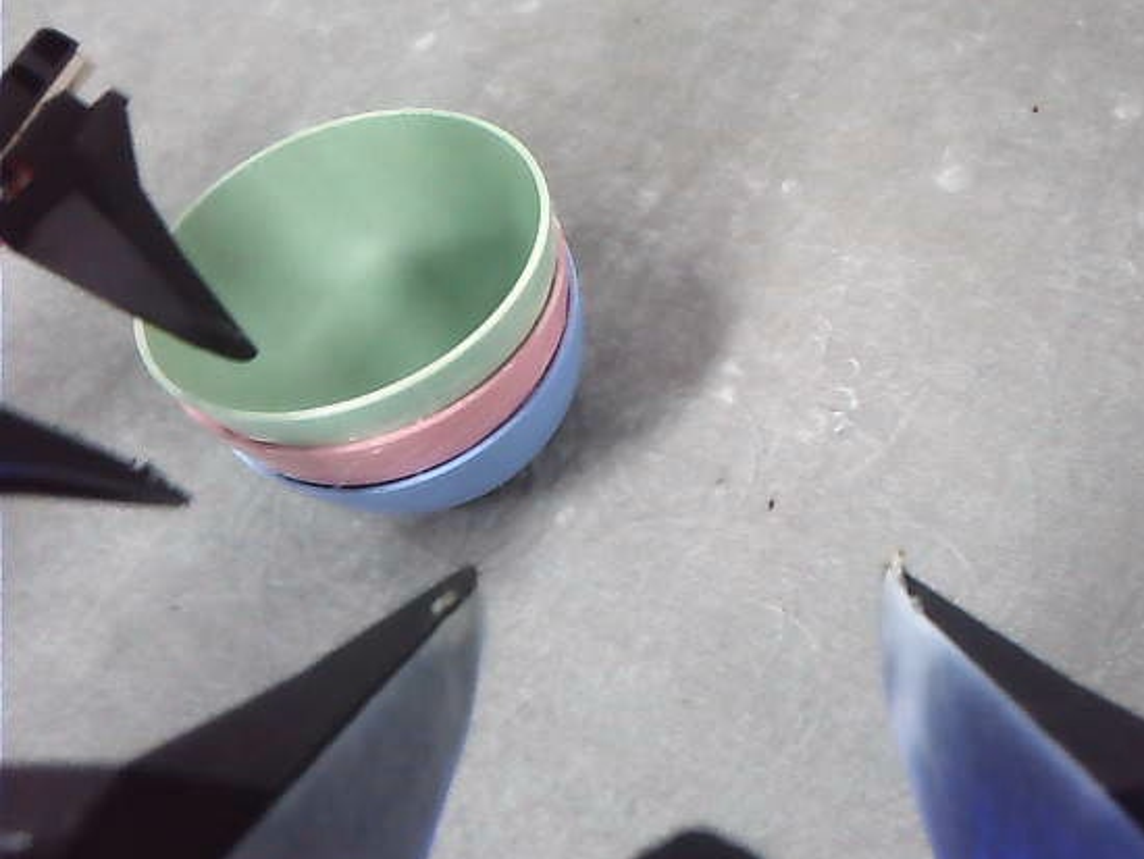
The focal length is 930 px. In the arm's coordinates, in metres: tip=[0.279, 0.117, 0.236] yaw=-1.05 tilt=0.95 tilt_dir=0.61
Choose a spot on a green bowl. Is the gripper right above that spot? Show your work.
Green bowl: pixel (377, 246)
Spot straight below the gripper: (757, 840)
Error right in the image ≈ -0.152 m
Error up in the image ≈ 0.225 m
Image right, in the arm's axes = (cos(yaw), sin(yaw)) = (cos(-1.05), sin(-1.05)) = (0.498, -0.867)
Image up, in the arm's axes = (-sin(yaw), cos(yaw)) = (0.867, 0.498)
Move = error right × image right + error up × image up = -0.152 × (0.498, -0.867) + 0.225 × (0.867, 0.498) = (0.119, 0.244) m
Goal = tip + move = (0.279, 0.117) + (0.119, 0.244) = (0.398, 0.361) m
Length of the move = √(0.119² + 0.244²) = 0.271 m
Lined up (within 0.02 m)? 0.271 ≥ 0.02, so no
